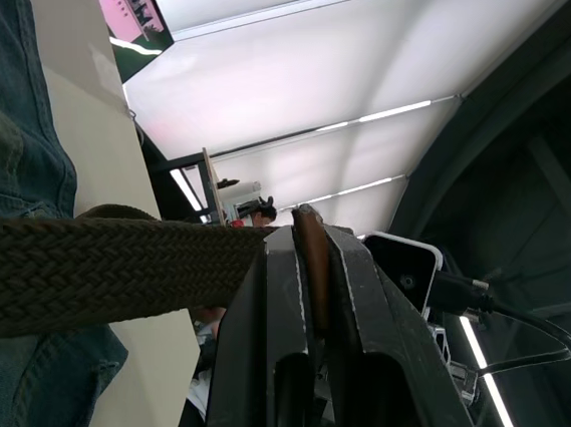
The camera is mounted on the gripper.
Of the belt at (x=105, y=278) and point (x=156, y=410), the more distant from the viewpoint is point (x=156, y=410).
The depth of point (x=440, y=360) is six centimetres.
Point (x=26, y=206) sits twenty-four centimetres from the camera.
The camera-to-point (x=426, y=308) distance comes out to twenty-two centimetres.
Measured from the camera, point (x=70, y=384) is twenty-four centimetres away.
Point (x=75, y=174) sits thirty-two centimetres from the camera.
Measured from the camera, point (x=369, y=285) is seven centimetres away.
